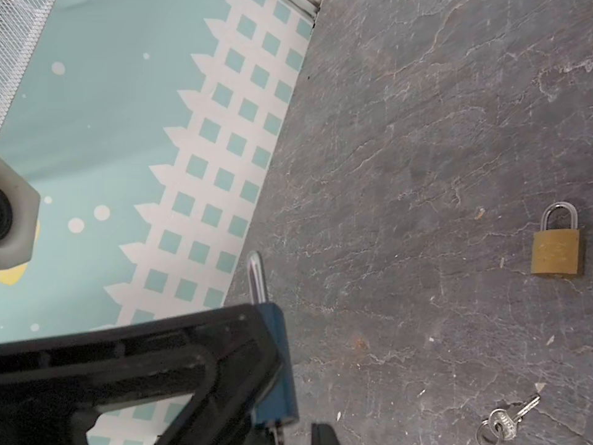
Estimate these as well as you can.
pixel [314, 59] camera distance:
25 in
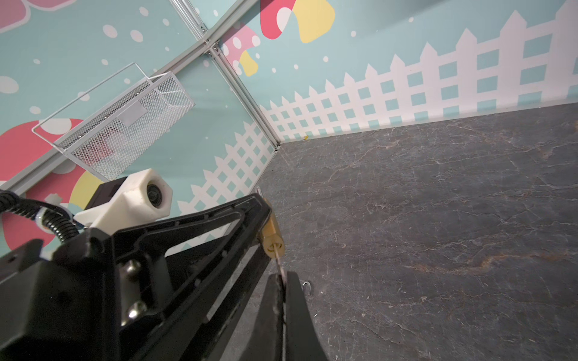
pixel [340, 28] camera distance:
19 in
